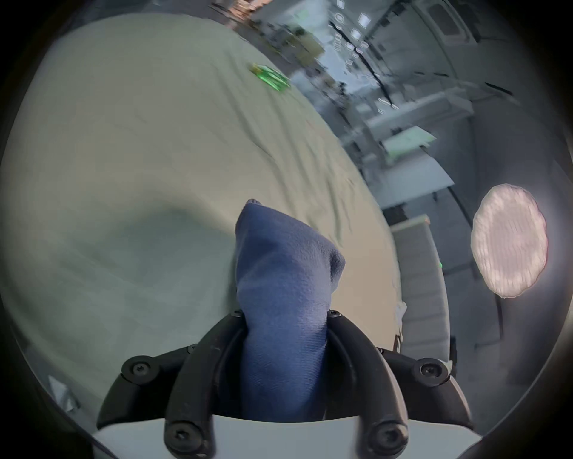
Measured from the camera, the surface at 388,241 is 39.4 inches away.
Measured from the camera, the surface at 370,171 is 156.6 inches away.
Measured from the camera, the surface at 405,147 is 122.2 inches away.
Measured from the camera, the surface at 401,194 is 107.9 inches away.
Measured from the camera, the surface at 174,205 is 5.7 inches away.
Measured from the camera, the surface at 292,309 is 3.2 inches away.
